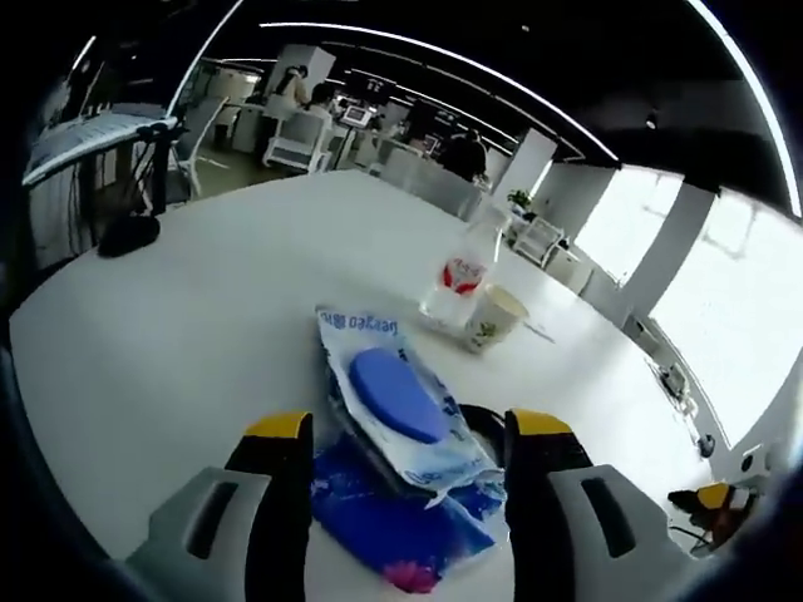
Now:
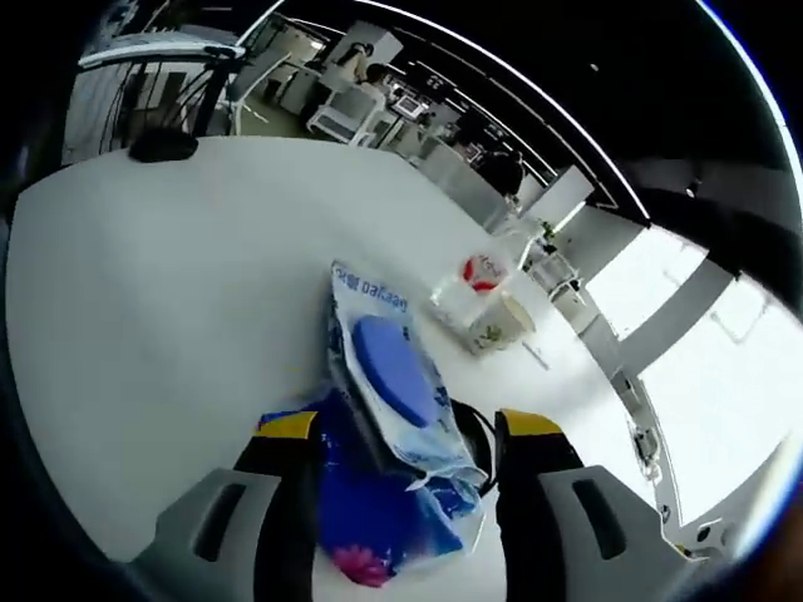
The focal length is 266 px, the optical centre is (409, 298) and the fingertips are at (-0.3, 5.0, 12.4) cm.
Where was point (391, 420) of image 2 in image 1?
[400, 447]
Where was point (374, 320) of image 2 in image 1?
[367, 353]
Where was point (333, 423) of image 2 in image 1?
[351, 460]
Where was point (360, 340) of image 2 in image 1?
[358, 378]
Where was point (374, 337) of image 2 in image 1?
[370, 371]
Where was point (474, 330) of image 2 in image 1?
[470, 329]
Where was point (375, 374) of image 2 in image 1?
[378, 407]
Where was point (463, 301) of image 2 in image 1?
[451, 306]
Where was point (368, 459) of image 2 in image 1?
[388, 488]
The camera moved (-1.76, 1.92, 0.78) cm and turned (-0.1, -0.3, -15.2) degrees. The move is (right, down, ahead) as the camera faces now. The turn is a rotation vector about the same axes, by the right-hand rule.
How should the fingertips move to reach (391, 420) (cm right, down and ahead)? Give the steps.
Match in image 1: (400, 447)
Lens distortion: too large to triangulate
Depth by eye: about 14.7 cm
Right of the camera: about -1.1 cm
Down from the camera: about 7.2 cm
Offset = (right, down, depth) - fingertips = (-1.1, 7.2, 14.7) - (-0.3, 5.0, 12.4) = (-0.8, 2.2, 2.3) cm
If I closed now, would that point be between the fingertips? no
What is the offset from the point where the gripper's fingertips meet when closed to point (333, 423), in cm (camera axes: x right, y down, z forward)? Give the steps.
Match in image 1: (351, 460)
Lens distortion: too large to triangulate
Depth by eye: about 14.3 cm
Right of the camera: about -4.6 cm
Down from the camera: about 7.5 cm
Offset = (right, down, depth) - fingertips = (-4.6, 7.5, 14.3) - (-0.3, 5.0, 12.4) = (-4.3, 2.5, 1.9) cm
If I closed now, would that point be between the fingertips? no
